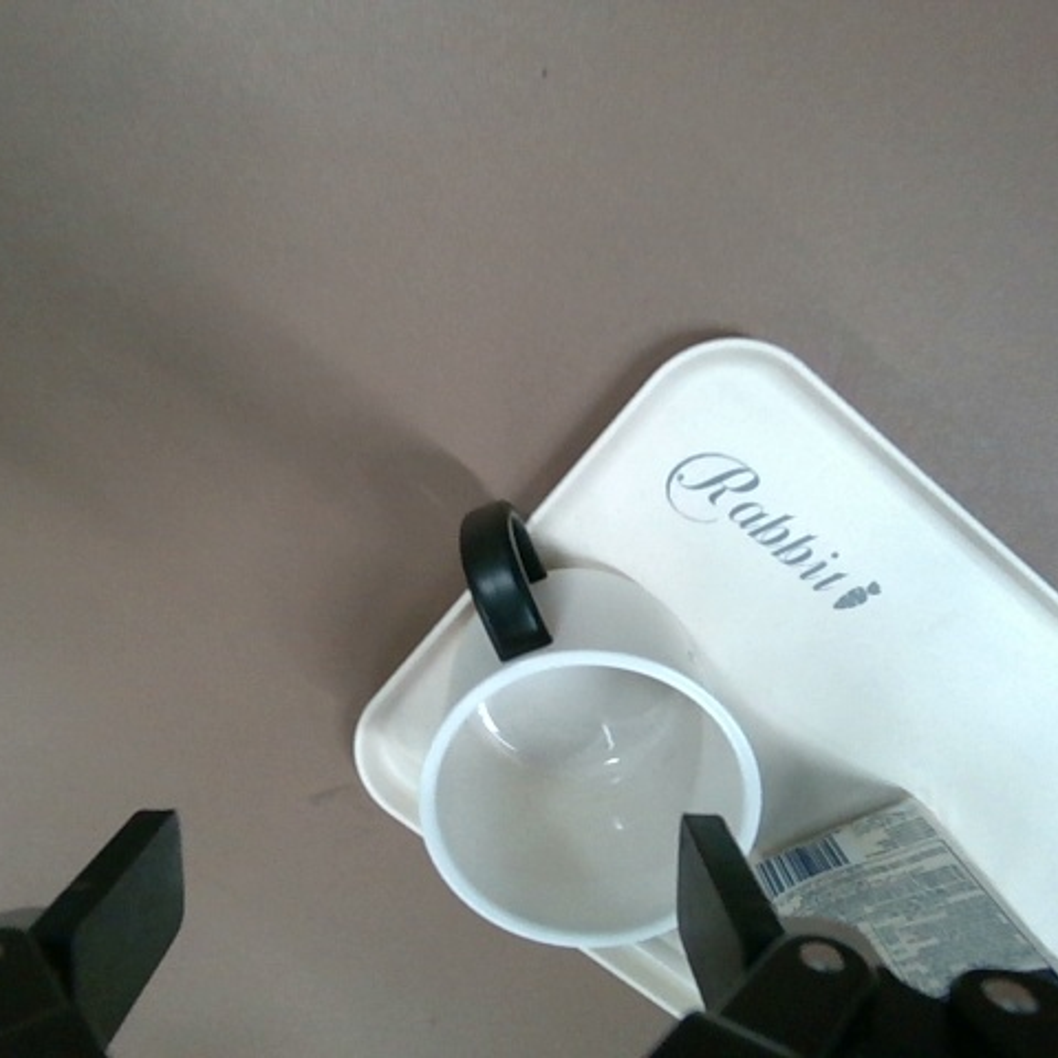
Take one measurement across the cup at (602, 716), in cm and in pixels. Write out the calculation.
Real size ≈ 11.6 cm
Edges: (566, 944), (625, 579)
Apparent size = sqrt((625 - 566)^2 + (944 - 579)^2) = 370 px
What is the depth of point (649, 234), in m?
0.279
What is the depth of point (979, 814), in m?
0.330
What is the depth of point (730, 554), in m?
0.305
